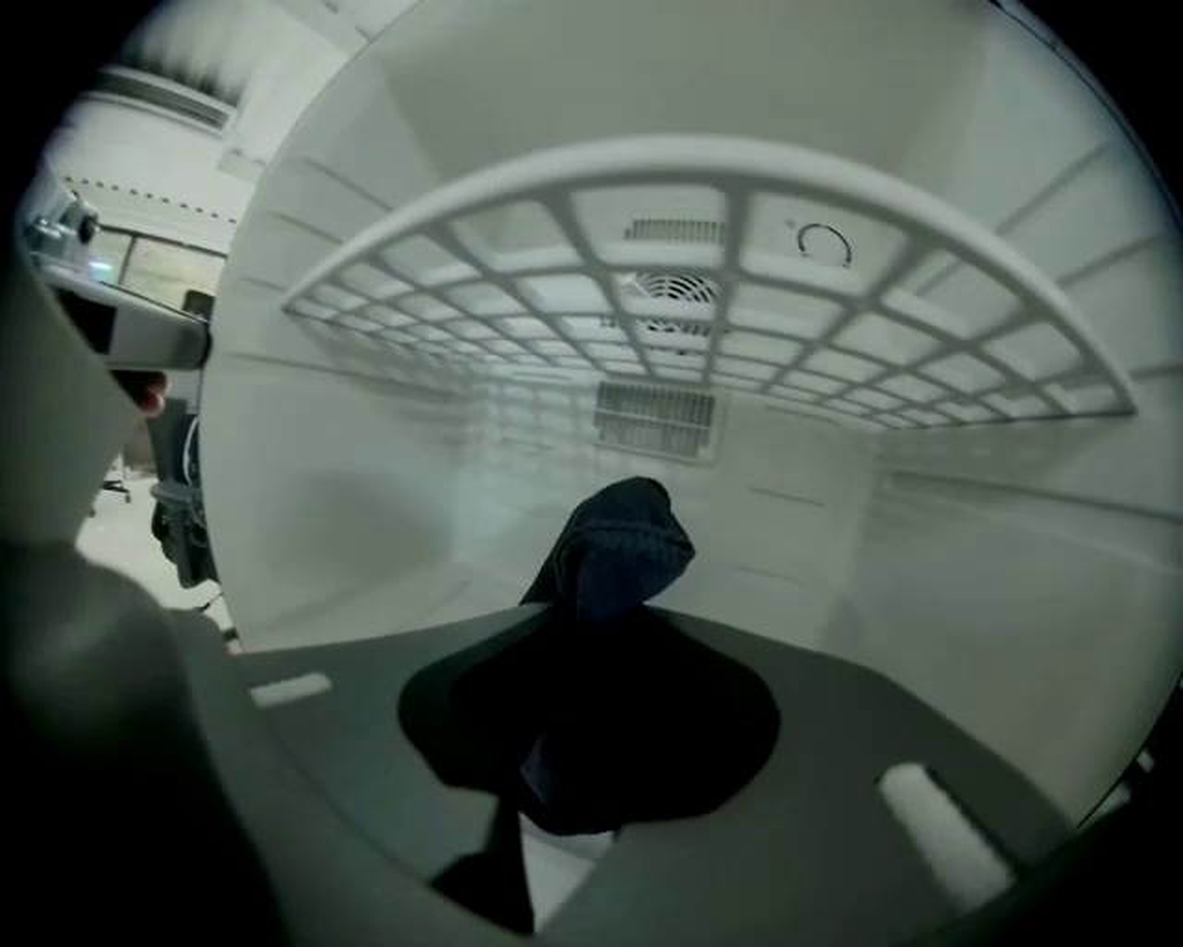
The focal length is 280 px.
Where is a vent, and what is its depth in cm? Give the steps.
Location: (668, 422)
Endpoints: (596, 413), (715, 429)
Apparent span = √((715 − 596)² + (429 − 413)²) = 120 px
Actual span ≈ 9.2 cm
Distance from the camera = focal length × actual span / apparent span = 280 × 9.2 / 120 = 21.5 cm
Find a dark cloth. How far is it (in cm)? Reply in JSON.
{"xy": [621, 548], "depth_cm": 9.5}
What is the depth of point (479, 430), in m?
0.253
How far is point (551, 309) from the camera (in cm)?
10.1
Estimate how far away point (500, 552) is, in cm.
25.4
